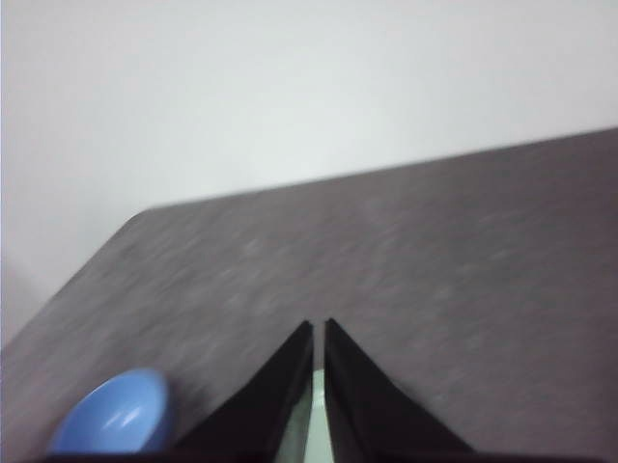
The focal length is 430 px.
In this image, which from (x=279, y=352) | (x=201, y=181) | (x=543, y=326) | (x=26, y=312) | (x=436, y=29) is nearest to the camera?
(x=279, y=352)

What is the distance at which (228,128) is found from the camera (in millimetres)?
869

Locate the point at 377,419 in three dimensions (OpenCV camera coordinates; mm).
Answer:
(10, 32, 74)

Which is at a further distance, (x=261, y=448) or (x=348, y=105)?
(x=348, y=105)

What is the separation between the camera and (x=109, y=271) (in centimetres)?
89.3

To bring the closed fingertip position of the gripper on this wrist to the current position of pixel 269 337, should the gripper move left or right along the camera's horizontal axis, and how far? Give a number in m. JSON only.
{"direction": "left", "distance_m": 0.063}

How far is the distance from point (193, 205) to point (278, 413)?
3.206ft

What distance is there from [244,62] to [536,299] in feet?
1.973

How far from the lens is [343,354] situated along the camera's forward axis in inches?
3.89

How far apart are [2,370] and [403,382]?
69.1 cm

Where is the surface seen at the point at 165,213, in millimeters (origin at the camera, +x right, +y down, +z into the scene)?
(-357, -39, 1029)

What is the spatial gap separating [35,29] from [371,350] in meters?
0.882

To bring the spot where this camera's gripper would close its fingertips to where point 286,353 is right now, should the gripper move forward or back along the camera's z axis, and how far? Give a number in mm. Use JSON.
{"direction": "back", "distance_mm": 23}

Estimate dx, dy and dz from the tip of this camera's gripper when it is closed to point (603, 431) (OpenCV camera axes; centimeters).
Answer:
(23.0, 13.3, 22.6)

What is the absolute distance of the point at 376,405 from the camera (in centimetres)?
7.8

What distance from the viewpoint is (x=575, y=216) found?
1.809 ft

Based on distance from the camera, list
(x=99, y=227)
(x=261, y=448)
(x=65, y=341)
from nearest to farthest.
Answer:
(x=261, y=448) → (x=65, y=341) → (x=99, y=227)

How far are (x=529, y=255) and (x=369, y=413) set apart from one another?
1.685 feet

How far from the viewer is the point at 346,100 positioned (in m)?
0.763

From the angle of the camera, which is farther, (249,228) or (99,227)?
(99,227)

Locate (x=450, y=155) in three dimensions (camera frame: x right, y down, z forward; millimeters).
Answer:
(236, -132, 770)

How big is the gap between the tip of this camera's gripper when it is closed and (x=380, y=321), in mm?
417

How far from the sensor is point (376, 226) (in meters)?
0.686

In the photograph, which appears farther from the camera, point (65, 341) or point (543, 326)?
point (65, 341)

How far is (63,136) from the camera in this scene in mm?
1000

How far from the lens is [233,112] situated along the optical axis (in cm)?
84.4

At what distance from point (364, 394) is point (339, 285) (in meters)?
0.526
